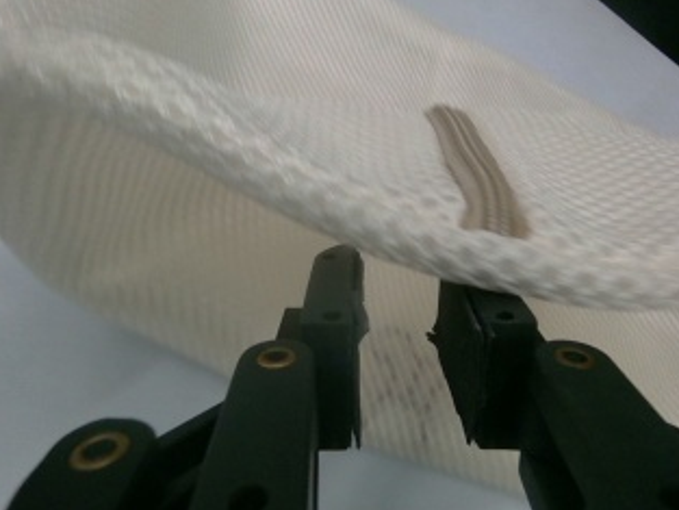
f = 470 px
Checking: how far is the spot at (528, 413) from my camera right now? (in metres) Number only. 0.075
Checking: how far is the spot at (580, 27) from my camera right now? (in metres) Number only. 0.388
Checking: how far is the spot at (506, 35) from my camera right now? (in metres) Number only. 0.348
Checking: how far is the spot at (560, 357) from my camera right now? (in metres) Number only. 0.071
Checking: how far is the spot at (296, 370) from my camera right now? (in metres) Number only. 0.068
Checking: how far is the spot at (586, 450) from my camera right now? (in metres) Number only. 0.054
